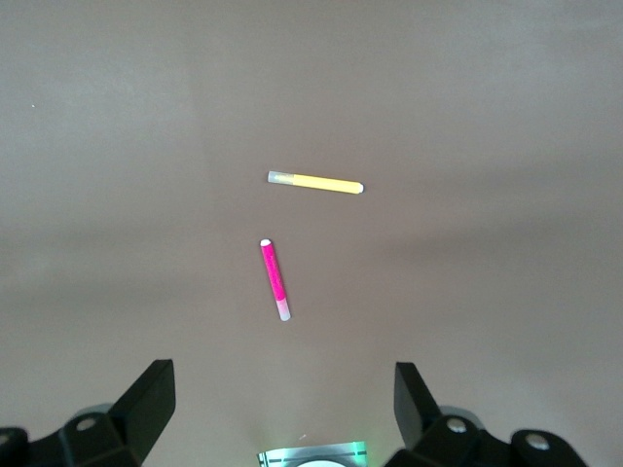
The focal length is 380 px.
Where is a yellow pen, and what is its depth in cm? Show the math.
Location: (275, 177)
Opposite edges: (268, 176), (363, 188)
Span in the image = sqrt((363 - 268)^2 + (188 - 176)^2) = 96 px
True span: about 13.5 cm
Depth = focal length * true span / span in the image = 380 * 13.5 / 96 = 53.4 cm
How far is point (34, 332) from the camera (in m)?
0.60
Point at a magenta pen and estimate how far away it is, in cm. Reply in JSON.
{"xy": [269, 255], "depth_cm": 56.2}
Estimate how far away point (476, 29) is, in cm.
47.5
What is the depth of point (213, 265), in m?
0.57
